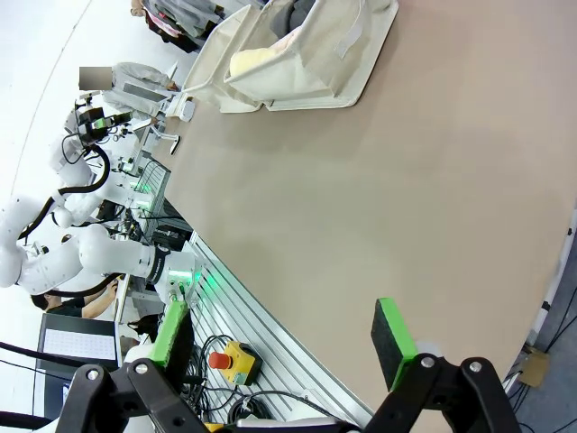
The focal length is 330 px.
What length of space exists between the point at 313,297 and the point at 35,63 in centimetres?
533.2

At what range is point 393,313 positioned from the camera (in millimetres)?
121

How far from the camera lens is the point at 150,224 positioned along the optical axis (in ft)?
6.262

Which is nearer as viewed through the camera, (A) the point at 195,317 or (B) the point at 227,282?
(B) the point at 227,282

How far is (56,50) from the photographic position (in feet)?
11.315

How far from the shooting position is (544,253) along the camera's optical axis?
0.206m

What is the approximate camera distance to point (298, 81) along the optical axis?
1.424 feet

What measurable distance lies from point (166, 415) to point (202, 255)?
1047mm

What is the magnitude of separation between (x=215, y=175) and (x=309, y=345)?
52.2 centimetres

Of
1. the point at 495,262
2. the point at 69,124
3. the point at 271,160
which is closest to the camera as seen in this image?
the point at 495,262

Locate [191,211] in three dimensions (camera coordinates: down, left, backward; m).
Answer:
(-0.032, 0.260, -0.845)

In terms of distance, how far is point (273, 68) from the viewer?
425 mm

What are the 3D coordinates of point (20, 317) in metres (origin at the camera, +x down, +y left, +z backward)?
(1.221, 3.509, -3.092)

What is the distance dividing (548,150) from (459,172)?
0.316 ft

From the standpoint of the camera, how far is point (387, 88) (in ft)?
1.311

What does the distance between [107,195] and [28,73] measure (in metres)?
3.619

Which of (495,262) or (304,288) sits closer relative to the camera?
(495,262)

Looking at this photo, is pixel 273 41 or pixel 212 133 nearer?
pixel 273 41

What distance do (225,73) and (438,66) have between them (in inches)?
17.42

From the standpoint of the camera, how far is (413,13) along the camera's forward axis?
1.286 feet

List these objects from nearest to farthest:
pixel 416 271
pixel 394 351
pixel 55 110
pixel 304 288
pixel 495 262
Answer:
1. pixel 394 351
2. pixel 495 262
3. pixel 416 271
4. pixel 304 288
5. pixel 55 110

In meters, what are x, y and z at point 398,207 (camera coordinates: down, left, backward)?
(-0.017, -0.119, -0.340)

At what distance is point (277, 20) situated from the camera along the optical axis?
1.805ft
